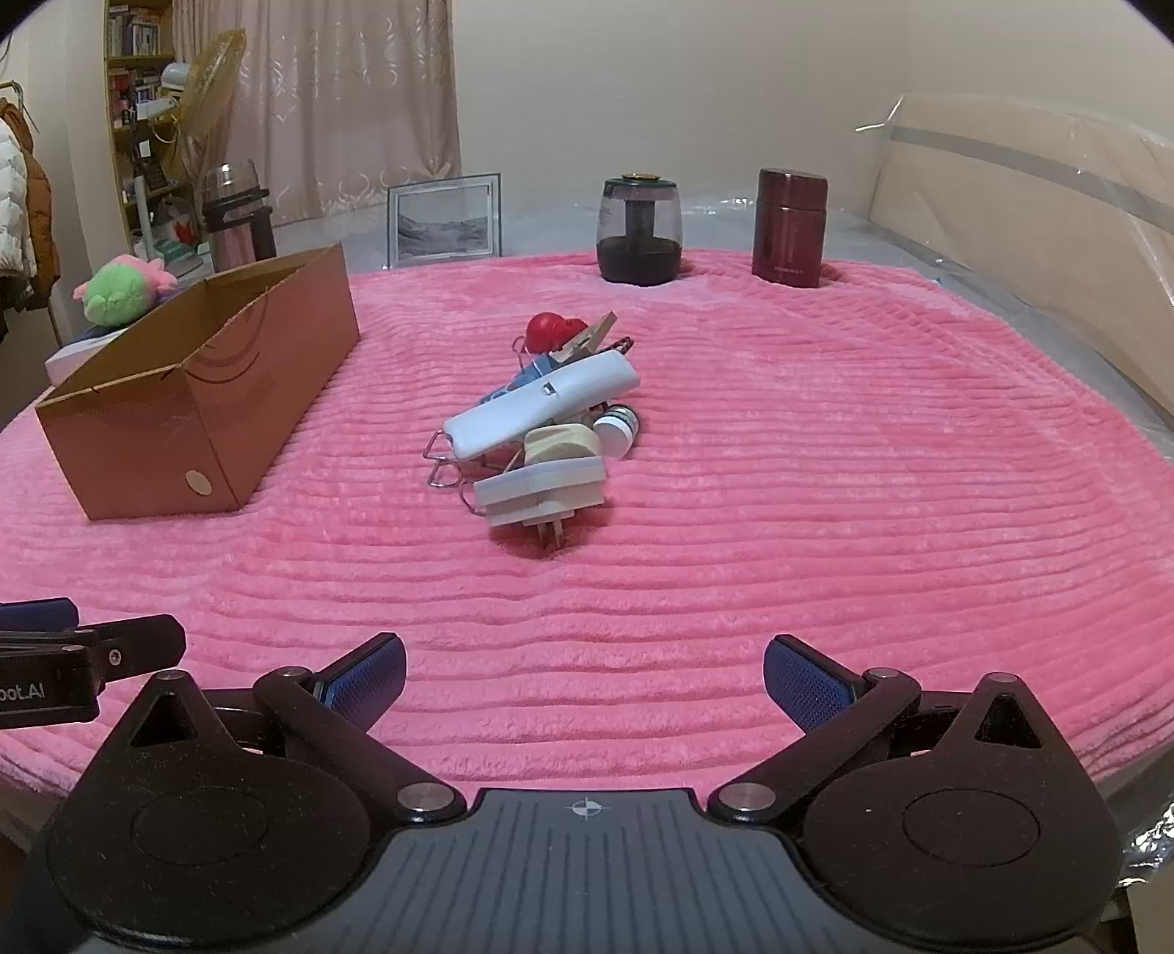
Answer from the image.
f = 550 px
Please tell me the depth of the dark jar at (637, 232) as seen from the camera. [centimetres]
The camera is 70.7cm from the dark jar at (637, 232).
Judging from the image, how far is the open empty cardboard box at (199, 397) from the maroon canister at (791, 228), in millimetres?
Estimated: 775mm.
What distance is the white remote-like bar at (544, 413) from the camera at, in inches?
I'd estimate 14.9in.
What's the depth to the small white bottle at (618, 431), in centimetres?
I'd say 38.3cm.
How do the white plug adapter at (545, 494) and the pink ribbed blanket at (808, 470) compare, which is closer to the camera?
That would be the white plug adapter.
